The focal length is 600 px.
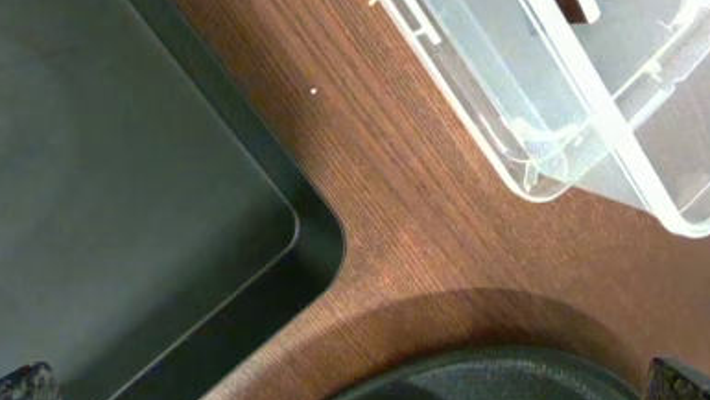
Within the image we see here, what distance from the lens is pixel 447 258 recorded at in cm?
32.3

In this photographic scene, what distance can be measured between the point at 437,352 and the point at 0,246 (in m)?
0.220

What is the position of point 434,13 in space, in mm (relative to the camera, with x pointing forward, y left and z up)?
(286, -38, 90)

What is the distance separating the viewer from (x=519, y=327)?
349 millimetres

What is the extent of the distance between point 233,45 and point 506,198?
16.7 centimetres

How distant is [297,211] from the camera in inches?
11.14

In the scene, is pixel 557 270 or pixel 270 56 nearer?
pixel 270 56

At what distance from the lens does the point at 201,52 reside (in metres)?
0.244

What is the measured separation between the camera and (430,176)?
1.020 feet

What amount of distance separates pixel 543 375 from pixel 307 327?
0.150m

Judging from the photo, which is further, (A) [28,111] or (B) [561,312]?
(B) [561,312]

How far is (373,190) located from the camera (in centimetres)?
30.1

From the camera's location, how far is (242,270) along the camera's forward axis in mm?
283

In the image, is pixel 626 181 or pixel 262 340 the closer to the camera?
pixel 626 181

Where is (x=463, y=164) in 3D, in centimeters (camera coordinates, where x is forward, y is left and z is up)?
(31.7, -5.8, 1.9)

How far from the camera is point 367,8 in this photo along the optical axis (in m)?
0.283

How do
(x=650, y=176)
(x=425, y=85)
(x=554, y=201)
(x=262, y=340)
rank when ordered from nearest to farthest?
1. (x=650, y=176)
2. (x=262, y=340)
3. (x=425, y=85)
4. (x=554, y=201)

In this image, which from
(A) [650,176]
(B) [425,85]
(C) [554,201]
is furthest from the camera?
(C) [554,201]

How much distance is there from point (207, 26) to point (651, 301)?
1.038ft

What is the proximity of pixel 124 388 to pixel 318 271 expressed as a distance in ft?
0.337

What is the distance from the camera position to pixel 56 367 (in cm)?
26.1

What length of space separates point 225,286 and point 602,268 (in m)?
0.226

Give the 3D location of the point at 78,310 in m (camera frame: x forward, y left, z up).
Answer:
(0.261, 0.120, -0.048)
